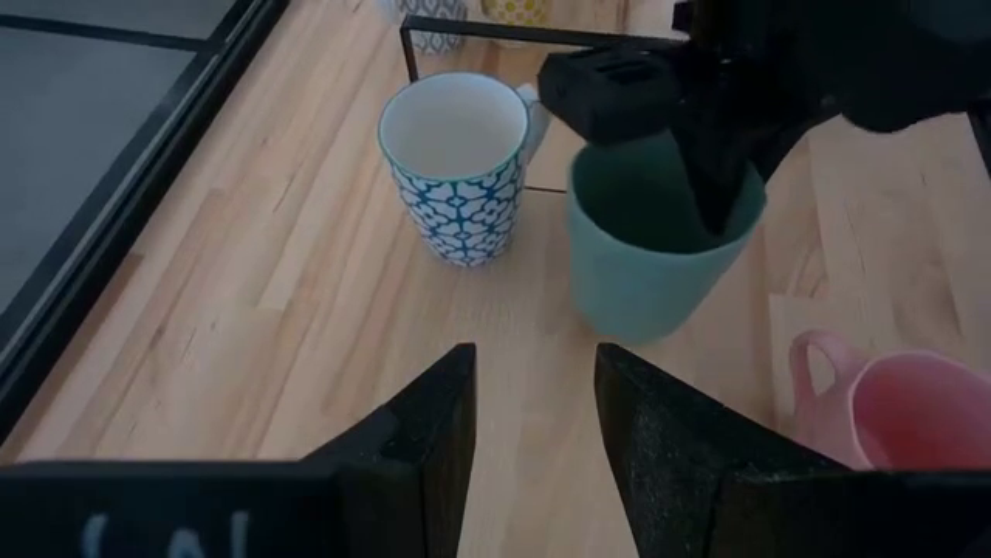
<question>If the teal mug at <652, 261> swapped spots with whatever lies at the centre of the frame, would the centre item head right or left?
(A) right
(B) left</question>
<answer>(A)</answer>
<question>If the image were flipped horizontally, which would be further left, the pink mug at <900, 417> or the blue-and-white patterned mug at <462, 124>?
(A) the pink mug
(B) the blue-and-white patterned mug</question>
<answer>(A)</answer>
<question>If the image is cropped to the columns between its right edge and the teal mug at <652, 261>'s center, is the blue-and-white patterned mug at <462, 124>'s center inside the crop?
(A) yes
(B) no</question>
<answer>(B)</answer>
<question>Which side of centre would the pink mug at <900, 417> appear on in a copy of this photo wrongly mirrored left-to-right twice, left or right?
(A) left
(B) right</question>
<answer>(B)</answer>
